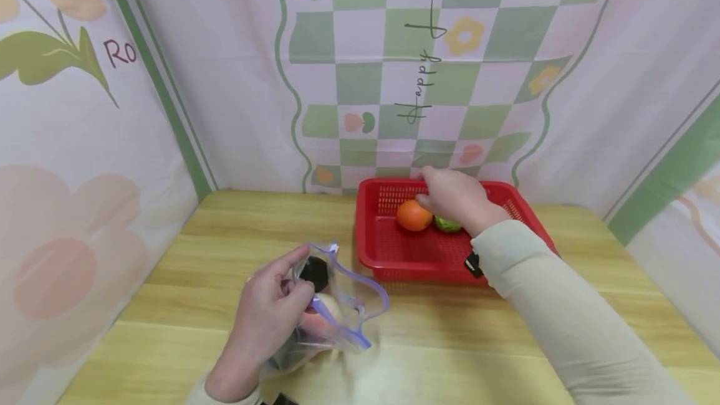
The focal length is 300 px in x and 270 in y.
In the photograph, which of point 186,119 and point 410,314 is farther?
point 186,119

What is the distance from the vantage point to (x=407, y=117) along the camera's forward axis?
613 mm

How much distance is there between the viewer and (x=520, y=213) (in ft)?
2.04

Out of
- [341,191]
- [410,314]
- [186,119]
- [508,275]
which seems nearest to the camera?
[508,275]

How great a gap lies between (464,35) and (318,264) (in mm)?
474

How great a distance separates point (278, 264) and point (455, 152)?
48.8 cm

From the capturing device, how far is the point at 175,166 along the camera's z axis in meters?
0.62

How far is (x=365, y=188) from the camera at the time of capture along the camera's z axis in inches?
26.10

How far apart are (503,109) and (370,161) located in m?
0.29

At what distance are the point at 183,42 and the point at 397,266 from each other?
0.60m

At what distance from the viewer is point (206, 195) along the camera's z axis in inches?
30.98

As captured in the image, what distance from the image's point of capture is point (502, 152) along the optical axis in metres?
0.68

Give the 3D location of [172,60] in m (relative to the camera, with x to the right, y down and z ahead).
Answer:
(-0.358, -0.301, 0.544)

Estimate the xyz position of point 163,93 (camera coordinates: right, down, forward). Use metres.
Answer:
(-0.397, -0.245, 0.574)

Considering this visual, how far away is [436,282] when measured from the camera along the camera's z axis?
59.1cm

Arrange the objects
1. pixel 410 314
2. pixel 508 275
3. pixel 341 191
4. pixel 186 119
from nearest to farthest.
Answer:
pixel 508 275
pixel 410 314
pixel 186 119
pixel 341 191

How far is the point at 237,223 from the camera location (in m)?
0.71

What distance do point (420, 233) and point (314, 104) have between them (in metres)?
0.40

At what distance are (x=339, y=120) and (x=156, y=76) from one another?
1.229ft

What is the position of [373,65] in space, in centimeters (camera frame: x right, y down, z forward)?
(2.5, -27.6, 53.4)

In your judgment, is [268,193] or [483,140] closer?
[483,140]

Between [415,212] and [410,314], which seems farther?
[415,212]

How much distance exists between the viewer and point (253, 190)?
81.4 centimetres
